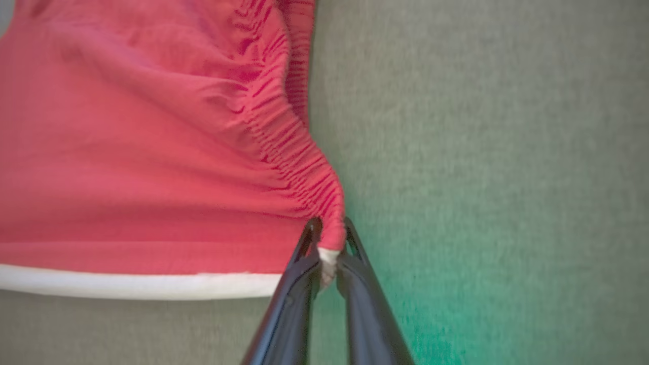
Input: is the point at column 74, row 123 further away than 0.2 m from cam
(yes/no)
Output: no
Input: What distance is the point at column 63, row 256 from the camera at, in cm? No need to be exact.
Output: 12 cm
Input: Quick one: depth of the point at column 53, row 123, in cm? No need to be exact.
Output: 12 cm
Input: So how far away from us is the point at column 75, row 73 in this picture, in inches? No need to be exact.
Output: 5 in
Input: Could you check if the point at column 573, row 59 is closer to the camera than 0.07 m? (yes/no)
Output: no
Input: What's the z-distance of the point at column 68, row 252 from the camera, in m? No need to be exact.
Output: 0.12 m
